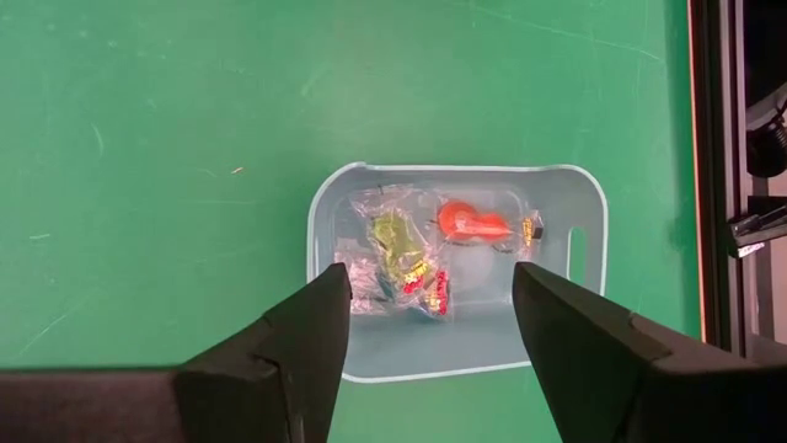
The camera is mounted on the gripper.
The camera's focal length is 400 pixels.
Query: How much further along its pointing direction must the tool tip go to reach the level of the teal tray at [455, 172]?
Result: About 118 mm
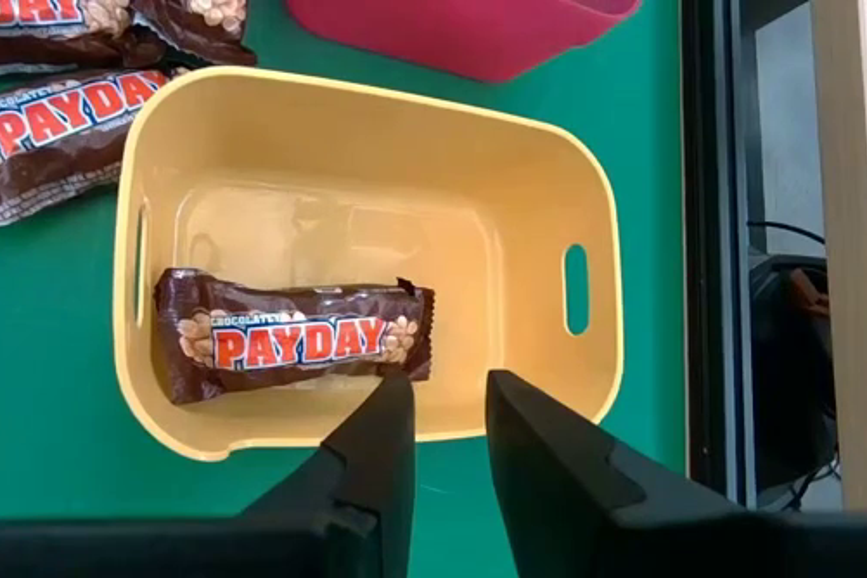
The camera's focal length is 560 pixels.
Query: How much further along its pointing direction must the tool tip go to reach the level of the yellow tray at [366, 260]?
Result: About 117 mm
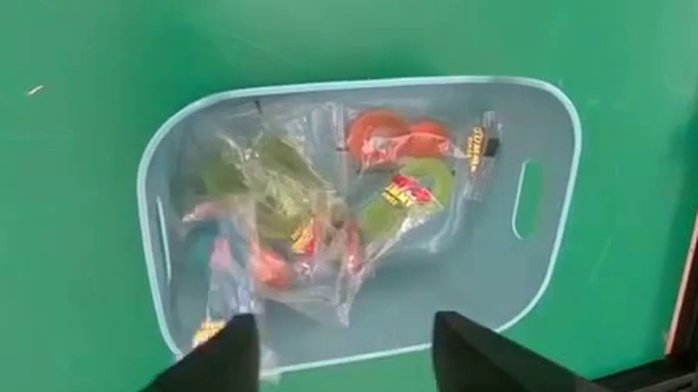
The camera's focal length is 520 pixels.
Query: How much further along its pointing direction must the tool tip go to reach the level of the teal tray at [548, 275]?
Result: About 95 mm
